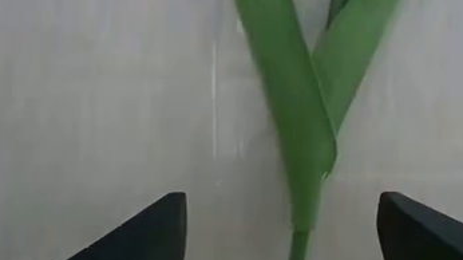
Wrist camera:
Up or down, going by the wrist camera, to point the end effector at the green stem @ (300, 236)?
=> Down
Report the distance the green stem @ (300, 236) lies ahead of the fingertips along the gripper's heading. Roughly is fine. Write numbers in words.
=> Nineteen millimetres
